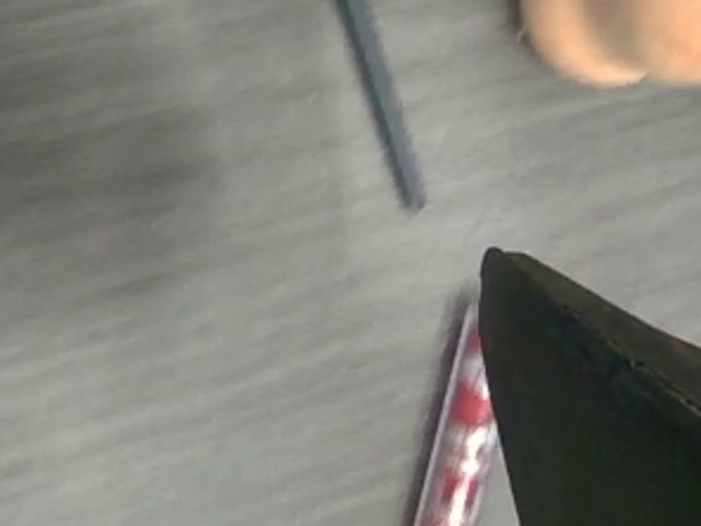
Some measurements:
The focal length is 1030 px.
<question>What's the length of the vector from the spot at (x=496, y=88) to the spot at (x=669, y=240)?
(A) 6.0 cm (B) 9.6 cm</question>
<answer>A</answer>
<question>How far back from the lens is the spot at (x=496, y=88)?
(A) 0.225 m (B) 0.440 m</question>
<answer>A</answer>
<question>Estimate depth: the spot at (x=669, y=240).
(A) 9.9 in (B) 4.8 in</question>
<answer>A</answer>
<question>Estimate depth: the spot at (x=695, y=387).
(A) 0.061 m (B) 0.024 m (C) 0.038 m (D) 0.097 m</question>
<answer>D</answer>
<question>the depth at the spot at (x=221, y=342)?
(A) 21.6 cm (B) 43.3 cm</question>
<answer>A</answer>
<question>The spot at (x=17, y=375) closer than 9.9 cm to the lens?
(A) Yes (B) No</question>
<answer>B</answer>
